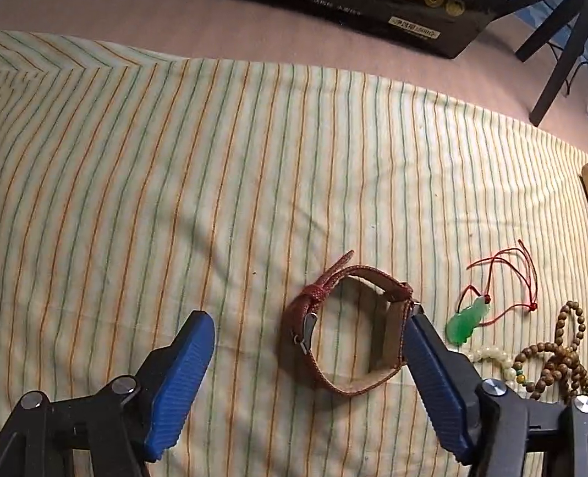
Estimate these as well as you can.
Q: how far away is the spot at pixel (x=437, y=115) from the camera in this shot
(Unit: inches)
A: The depth is 8.4 inches.
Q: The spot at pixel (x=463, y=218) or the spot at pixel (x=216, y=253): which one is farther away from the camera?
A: The more distant is the spot at pixel (x=463, y=218).
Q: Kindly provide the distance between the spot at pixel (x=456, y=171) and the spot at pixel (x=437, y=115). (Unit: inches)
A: It's about 1.8 inches.
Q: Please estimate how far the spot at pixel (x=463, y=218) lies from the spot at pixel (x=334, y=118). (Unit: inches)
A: Around 4.0 inches, point to point.
